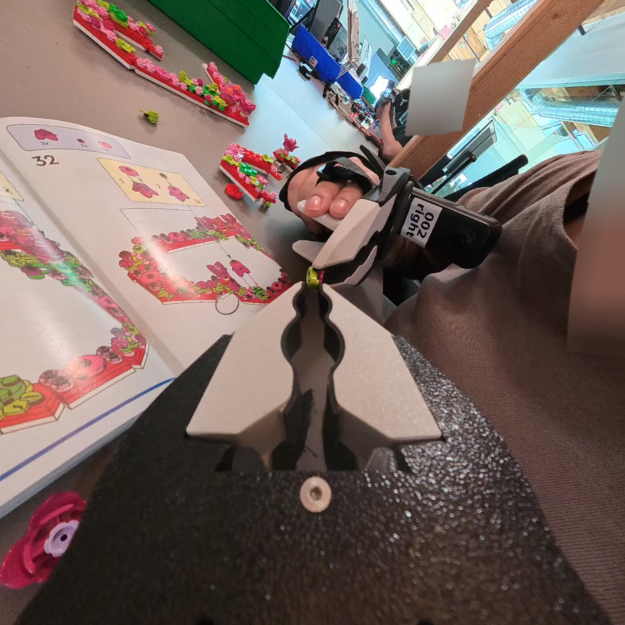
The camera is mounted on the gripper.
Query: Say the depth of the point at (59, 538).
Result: I'd say 2.9 in.
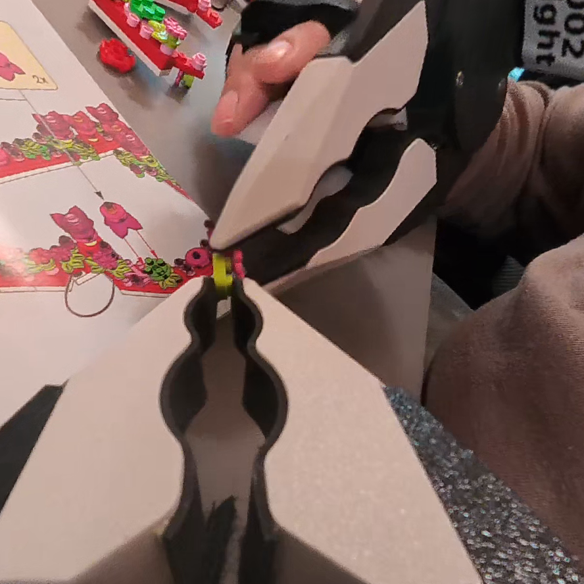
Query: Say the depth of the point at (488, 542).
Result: I'd say 2.8 in.
